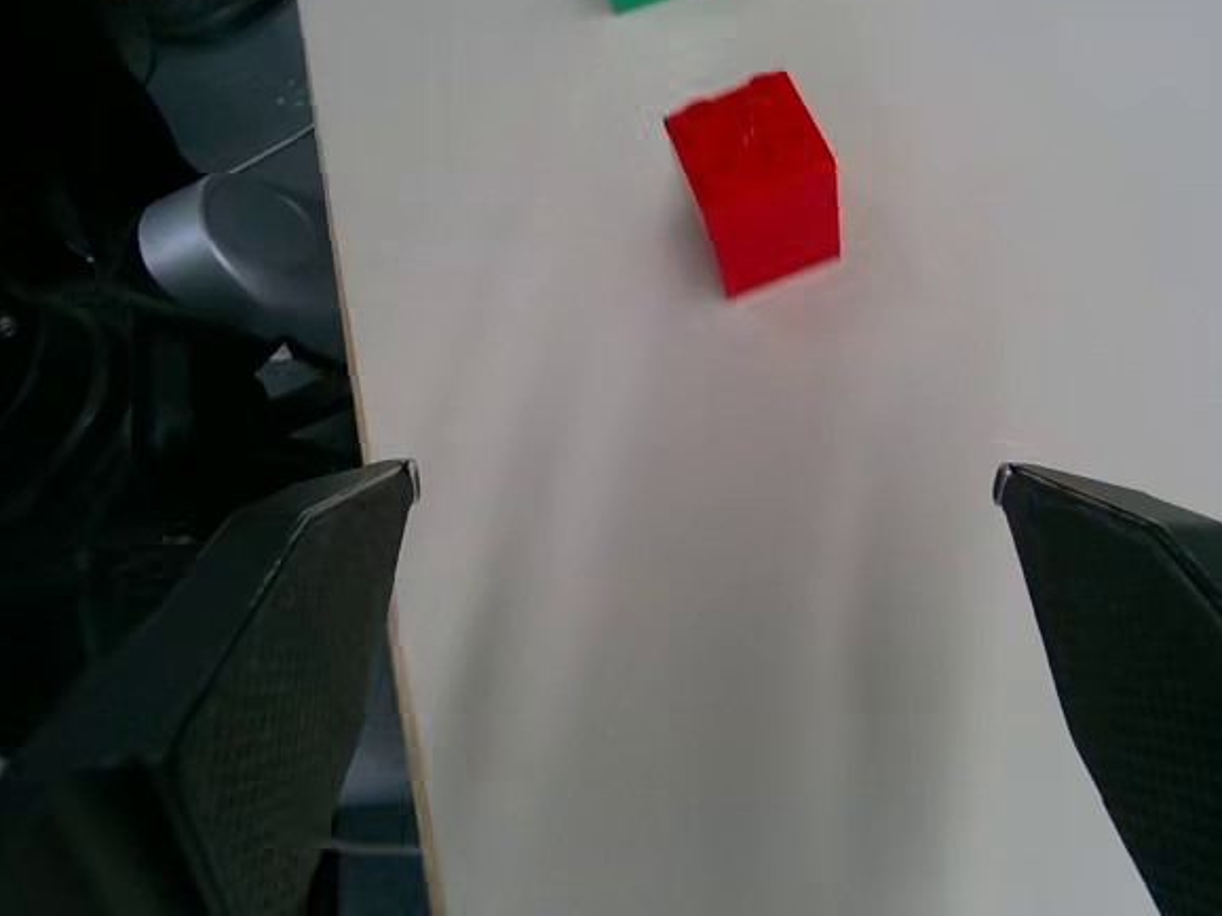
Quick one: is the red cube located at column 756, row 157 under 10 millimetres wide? No
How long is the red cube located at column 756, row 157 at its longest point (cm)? Around 4 centimetres long.
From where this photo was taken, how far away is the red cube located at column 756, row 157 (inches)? Maybe 7 inches.
